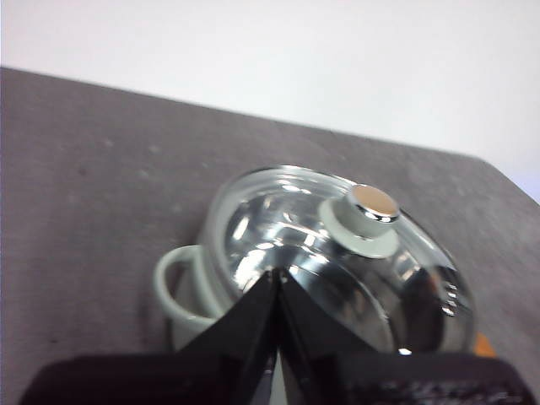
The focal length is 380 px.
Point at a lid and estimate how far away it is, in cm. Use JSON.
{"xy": [349, 244], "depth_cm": 28.8}
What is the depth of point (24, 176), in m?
0.46
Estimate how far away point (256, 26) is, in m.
0.71
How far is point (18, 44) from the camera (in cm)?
62.8
